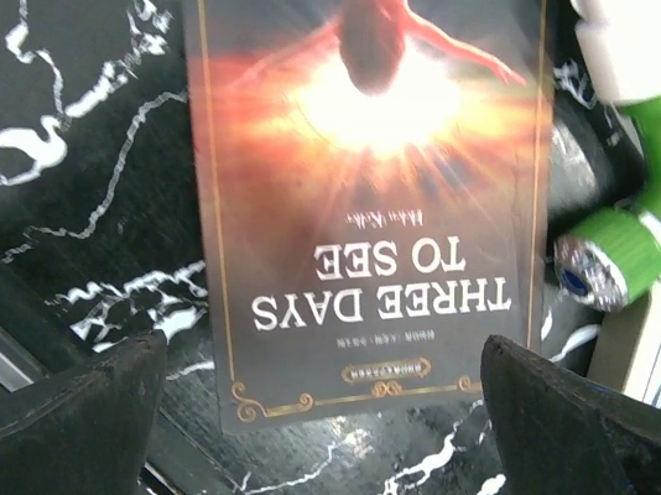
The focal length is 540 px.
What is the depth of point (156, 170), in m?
0.212
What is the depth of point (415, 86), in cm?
20.8
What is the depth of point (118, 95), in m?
0.204
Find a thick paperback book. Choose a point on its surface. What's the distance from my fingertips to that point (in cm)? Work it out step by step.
Where the fingertips would meet: at (321, 347), depth ≈ 14.9 cm
Thick paperback book: at (370, 83), depth ≈ 20.6 cm
Forward = object depth - fingertip depth = 20.6 - 14.9 = 5.7 cm
Right of the fingertips ≈ 1.8 cm
Down from the fingertips ≈ -9.5 cm
Straight-line distance = sqrt(forward^2 + right^2 + down^2) = sqrt(5.7^2 + 1.8^2 + (-9.5)^2) = 11.2 cm
